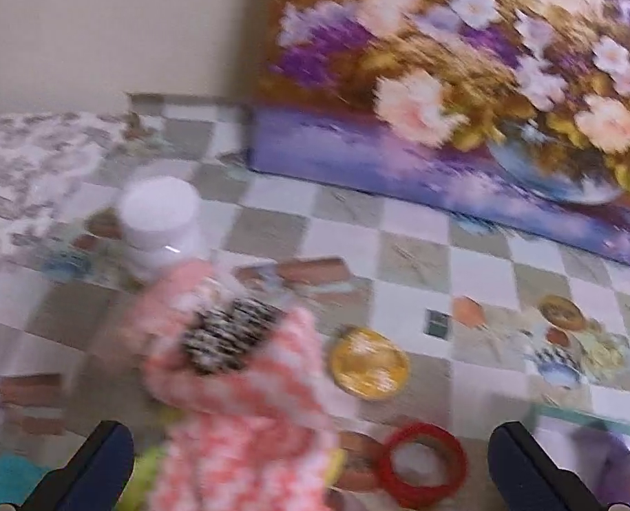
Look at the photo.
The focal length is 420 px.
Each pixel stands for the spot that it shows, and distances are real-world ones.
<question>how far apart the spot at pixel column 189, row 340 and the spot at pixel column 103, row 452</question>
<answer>roughly 5.7 inches</answer>
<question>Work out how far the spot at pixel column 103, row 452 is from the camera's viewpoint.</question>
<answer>Approximately 3.3 inches.</answer>
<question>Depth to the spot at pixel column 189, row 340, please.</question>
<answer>The depth is 8.9 inches.</answer>
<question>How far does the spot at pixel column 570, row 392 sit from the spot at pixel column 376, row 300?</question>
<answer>Around 7.2 inches, point to point.</answer>
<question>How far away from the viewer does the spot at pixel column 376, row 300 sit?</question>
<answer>About 13.1 inches from the camera.</answer>
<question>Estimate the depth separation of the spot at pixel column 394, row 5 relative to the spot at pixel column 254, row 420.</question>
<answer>Roughly 5.3 inches.</answer>
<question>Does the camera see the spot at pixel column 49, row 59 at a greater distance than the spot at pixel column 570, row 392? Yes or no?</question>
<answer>Yes</answer>
